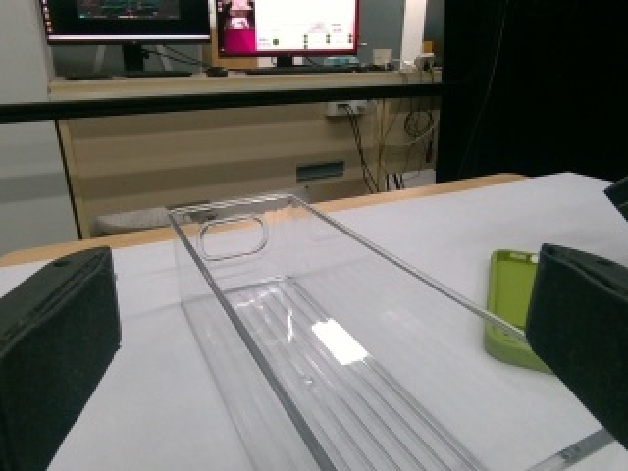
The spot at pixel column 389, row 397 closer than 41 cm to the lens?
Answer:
Yes.
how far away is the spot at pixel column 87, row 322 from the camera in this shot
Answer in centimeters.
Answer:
7.5 cm.
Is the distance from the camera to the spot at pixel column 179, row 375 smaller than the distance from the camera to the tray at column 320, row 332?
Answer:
Yes.
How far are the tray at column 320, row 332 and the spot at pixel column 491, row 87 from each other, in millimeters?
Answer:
1409 mm.
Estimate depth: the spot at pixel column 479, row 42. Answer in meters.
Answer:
1.433 m.
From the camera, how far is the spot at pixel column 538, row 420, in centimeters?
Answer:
22.2 cm.
